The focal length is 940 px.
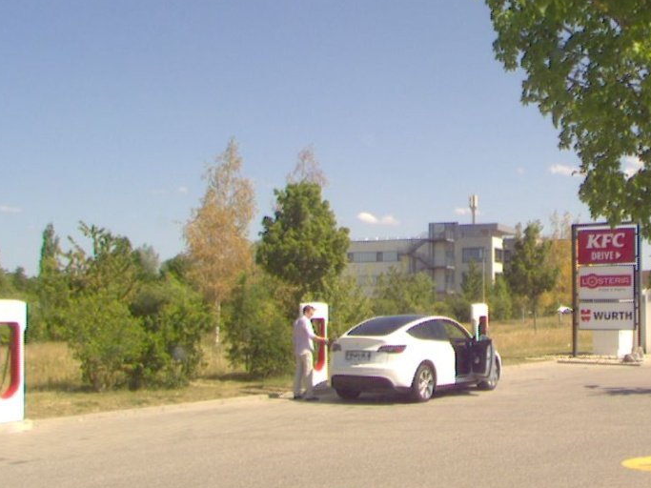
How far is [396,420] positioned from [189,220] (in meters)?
27.0

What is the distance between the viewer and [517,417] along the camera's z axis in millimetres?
13994

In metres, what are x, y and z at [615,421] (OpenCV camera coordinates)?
(4.17, 2.46, 12.95)

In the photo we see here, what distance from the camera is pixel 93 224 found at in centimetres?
4469

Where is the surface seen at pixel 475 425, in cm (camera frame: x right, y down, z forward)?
(216, 251, 1324)

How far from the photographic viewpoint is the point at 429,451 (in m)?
10.8

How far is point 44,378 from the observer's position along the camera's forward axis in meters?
19.4

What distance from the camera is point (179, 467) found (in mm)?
10235

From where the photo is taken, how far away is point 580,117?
3809 millimetres

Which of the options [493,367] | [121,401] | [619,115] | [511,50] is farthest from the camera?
[493,367]

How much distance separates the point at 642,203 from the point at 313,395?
1474 centimetres

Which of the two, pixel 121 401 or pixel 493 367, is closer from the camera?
pixel 121 401

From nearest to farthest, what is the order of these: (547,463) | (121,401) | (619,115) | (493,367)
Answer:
(619,115) → (547,463) → (121,401) → (493,367)

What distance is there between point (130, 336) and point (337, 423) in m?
5.93

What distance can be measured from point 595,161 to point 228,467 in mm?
6587

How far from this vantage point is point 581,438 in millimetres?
11149

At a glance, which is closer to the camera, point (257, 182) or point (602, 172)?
point (602, 172)

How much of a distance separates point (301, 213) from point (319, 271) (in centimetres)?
195

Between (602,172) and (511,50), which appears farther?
(602,172)

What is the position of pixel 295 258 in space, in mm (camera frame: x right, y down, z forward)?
(-835, 441, 28972)

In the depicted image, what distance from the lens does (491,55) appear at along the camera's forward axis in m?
3.80

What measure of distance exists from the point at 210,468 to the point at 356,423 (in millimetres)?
4426

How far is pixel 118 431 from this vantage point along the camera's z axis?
46.2 feet
